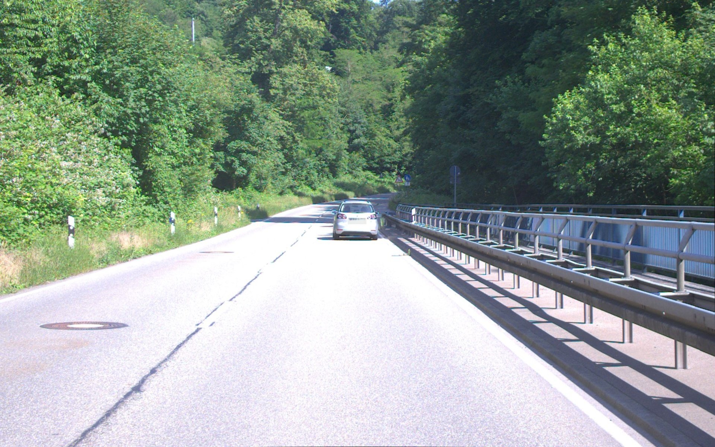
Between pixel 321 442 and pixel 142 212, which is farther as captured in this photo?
pixel 142 212

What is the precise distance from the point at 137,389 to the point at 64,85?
3313 centimetres

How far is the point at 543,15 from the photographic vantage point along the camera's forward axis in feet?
203

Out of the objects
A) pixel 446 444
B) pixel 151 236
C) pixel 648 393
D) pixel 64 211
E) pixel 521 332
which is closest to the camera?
pixel 446 444

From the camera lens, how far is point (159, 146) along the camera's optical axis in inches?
1849

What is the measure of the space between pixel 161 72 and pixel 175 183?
5293mm

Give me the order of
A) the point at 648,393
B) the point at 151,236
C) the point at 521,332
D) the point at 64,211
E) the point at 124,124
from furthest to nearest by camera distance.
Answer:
1. the point at 124,124
2. the point at 151,236
3. the point at 64,211
4. the point at 521,332
5. the point at 648,393

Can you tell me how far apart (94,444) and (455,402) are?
2.99 metres

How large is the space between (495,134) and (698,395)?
211 feet

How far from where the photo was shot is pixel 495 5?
234 ft

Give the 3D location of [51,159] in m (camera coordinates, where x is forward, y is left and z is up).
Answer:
(33.03, 7.85, 1.54)

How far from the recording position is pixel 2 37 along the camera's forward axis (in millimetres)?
39530

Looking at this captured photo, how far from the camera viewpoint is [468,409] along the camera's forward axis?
9.51 m

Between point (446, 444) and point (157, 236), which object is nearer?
point (446, 444)

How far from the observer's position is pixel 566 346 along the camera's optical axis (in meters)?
12.7

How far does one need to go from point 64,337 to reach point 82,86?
96.0 ft

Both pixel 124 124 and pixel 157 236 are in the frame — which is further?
pixel 124 124

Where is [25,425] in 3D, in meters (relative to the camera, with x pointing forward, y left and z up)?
(8.84, 2.28, -1.42)

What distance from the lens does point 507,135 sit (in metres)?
73.2

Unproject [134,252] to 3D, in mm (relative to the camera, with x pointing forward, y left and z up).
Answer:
(31985, 5523, -831)

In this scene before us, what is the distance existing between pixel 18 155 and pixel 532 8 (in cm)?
4466

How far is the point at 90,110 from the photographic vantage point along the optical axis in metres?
38.0

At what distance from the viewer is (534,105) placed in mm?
58630
